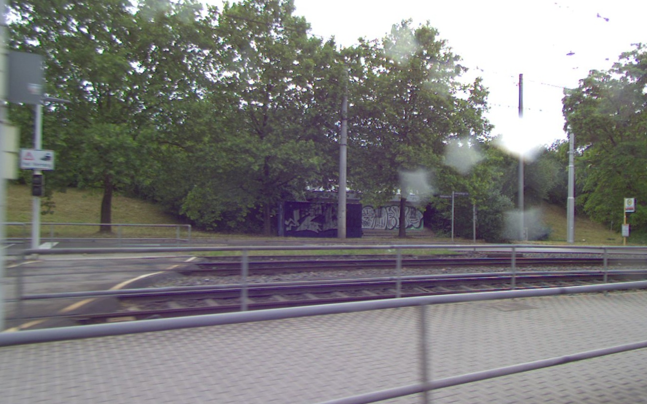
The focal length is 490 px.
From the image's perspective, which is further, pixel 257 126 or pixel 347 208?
pixel 347 208

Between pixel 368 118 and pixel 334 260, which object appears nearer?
pixel 334 260

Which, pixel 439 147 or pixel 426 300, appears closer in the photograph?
pixel 426 300

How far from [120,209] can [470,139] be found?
28.5 metres

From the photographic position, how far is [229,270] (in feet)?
40.8

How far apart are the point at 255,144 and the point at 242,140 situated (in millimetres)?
902

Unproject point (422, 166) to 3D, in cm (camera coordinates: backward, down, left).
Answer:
(-3054, -210, -617)

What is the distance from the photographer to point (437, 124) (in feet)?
102

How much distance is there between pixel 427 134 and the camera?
1322 inches

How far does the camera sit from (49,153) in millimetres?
13016

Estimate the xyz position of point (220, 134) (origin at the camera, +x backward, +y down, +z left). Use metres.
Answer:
(-27.97, -3.66, 5.82)

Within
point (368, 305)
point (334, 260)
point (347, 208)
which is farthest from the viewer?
point (347, 208)

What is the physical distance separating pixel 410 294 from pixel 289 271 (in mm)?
3745

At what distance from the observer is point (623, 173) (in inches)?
1589

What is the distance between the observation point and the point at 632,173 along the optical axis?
1651 inches

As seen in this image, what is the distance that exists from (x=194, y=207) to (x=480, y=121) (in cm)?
2166

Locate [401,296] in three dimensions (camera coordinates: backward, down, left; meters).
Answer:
(-8.88, 1.66, -1.41)

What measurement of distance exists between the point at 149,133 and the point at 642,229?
38.3 meters

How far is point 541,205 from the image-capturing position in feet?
200

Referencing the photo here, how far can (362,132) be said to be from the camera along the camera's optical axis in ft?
102

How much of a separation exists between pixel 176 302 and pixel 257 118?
2790cm

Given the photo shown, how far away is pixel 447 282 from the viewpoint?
11.3 metres

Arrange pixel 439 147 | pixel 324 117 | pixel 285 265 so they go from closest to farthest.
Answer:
pixel 285 265 → pixel 324 117 → pixel 439 147
